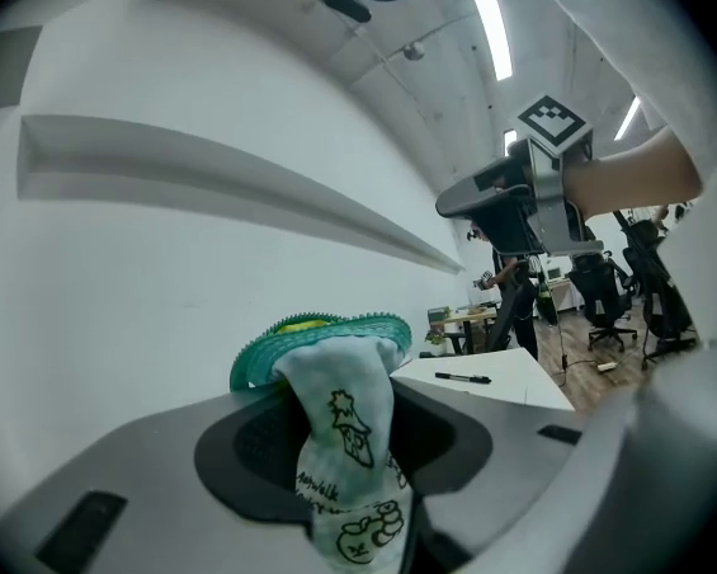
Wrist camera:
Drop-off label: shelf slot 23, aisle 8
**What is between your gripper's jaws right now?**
A light-coloured fabric item with cartoon drawings and a green zipper edge.

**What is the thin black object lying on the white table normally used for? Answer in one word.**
Writing

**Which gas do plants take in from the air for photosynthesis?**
Carbon dioxide

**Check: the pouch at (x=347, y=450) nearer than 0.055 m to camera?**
nope

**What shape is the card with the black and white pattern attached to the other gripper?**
It is square.

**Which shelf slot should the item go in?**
It should go in shelf slot 23.

